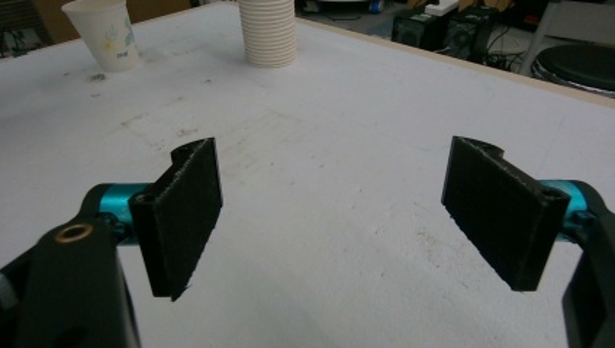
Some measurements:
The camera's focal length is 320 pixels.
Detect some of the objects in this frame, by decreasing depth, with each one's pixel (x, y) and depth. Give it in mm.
- black electronic device: [417, 28], 1520 mm
- black electronic device: [469, 31], 1511 mm
- black round stool: [591, 68], 881 mm
- stacked white paper cups: [269, 34], 404 mm
- white paper cup: [105, 26], 396 mm

